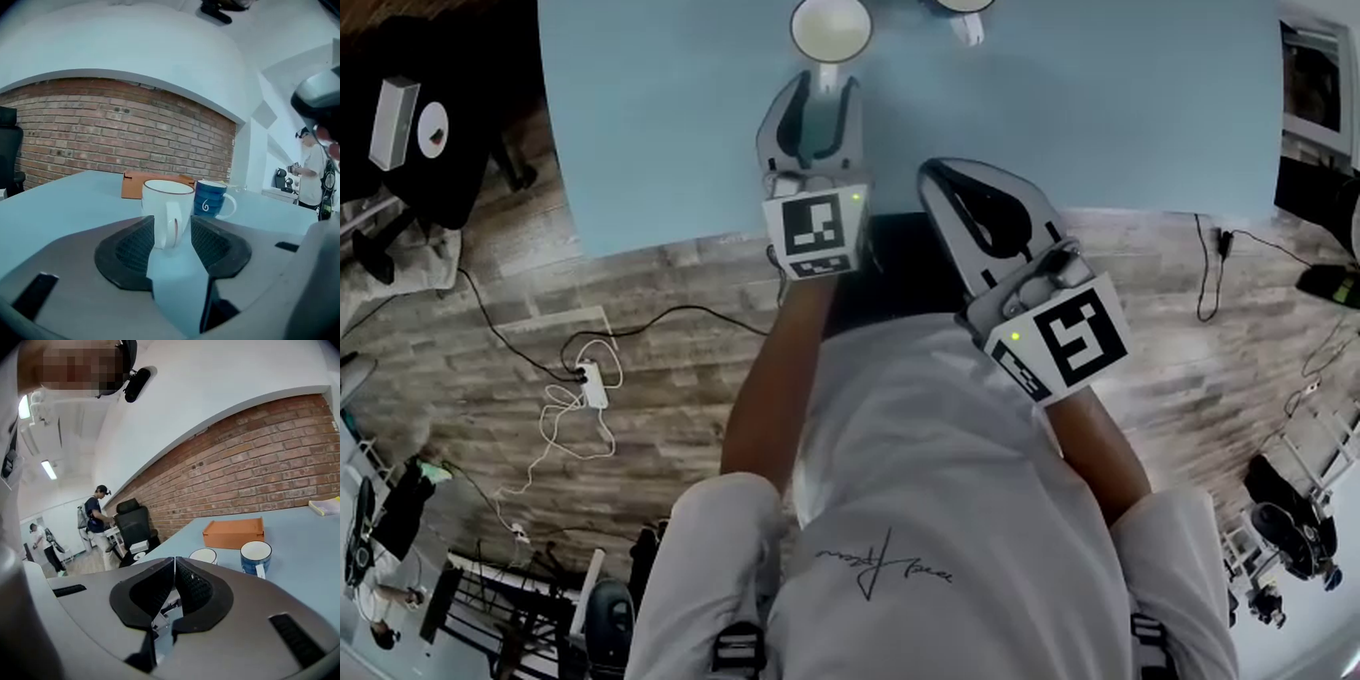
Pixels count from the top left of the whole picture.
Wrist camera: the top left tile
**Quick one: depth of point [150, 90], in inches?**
I'd say 25.1 in.

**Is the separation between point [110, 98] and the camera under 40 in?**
Yes.

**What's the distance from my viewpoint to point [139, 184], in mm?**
291 mm or so.

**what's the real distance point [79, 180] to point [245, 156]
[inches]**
It's about 47.6 in.

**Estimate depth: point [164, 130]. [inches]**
I'd estimate 27.9 in.

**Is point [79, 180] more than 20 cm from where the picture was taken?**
Yes.

